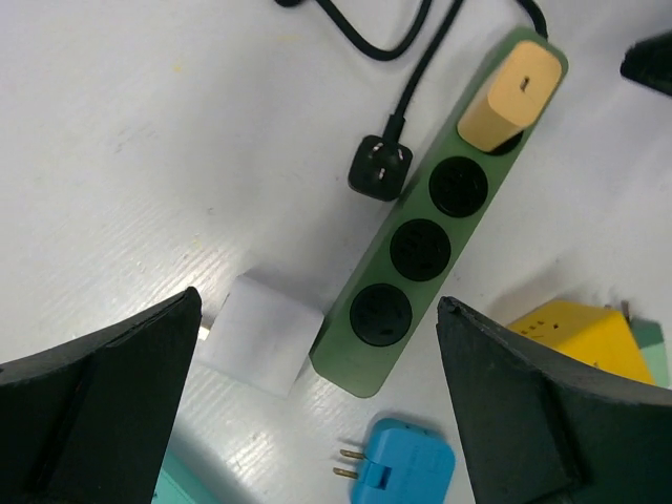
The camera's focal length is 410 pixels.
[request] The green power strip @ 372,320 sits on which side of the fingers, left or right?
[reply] Right
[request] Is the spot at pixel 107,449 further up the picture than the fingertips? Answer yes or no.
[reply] No
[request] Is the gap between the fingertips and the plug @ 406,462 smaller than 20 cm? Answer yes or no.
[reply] Yes
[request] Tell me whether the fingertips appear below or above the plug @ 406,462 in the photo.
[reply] Above
